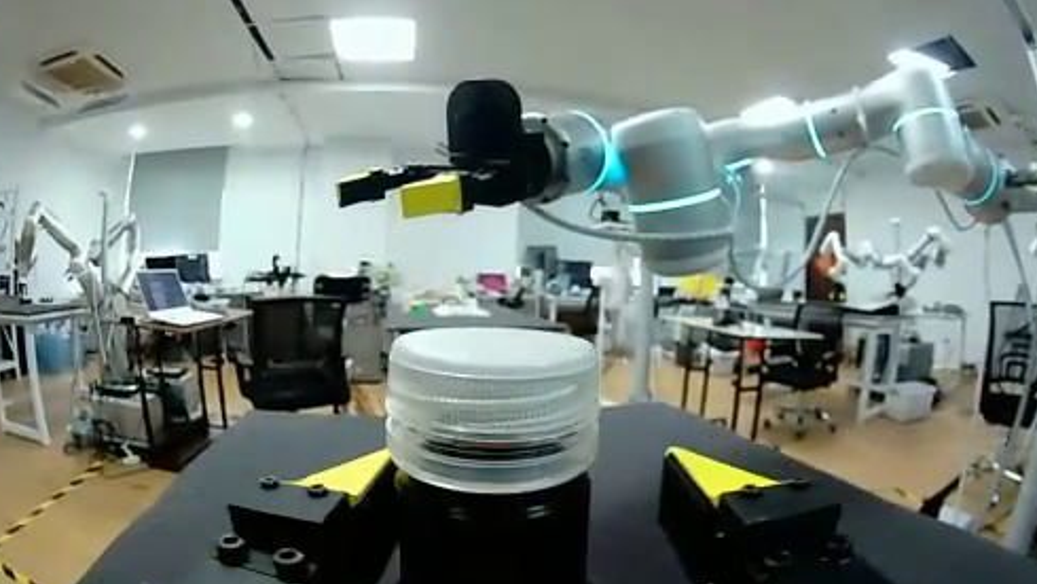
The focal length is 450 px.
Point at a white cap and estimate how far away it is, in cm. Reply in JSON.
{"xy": [494, 409], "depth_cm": 7.3}
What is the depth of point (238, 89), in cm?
286.0
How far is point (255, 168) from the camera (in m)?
4.031
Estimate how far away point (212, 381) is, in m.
2.760
